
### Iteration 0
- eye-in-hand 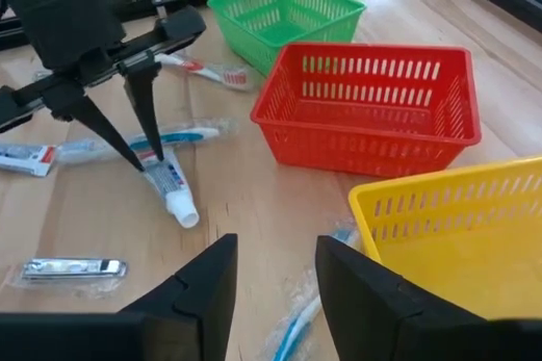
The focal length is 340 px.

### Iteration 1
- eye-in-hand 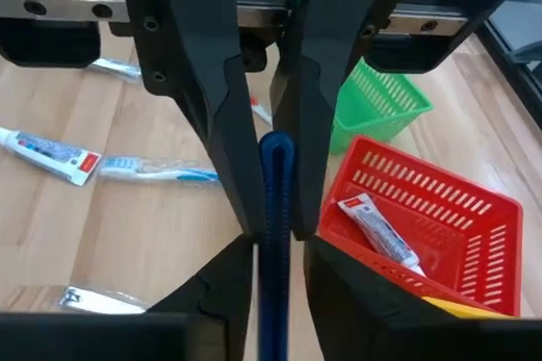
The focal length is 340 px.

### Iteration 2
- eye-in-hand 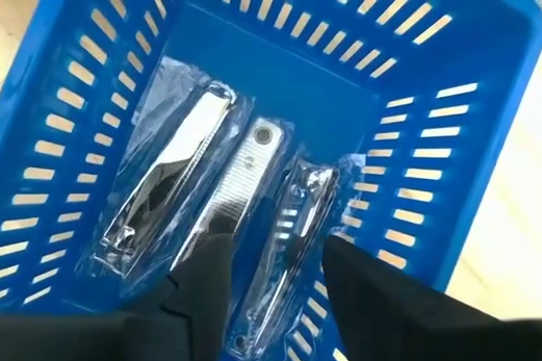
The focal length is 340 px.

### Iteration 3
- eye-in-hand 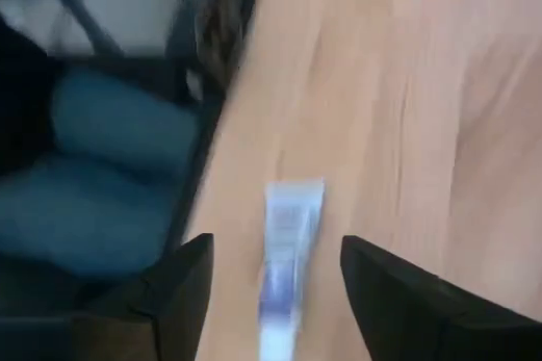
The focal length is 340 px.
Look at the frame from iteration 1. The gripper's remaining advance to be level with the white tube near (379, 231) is 170mm.
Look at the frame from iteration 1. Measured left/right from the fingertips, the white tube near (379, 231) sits 101mm right.
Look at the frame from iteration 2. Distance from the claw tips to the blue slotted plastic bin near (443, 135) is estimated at 59mm.
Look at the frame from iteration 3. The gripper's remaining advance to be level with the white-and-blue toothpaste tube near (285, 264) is 58mm.
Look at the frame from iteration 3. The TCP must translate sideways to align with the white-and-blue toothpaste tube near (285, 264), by 7mm right.
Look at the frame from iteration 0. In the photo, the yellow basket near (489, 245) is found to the right of the gripper.
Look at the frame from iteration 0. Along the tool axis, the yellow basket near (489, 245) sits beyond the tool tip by 97mm.
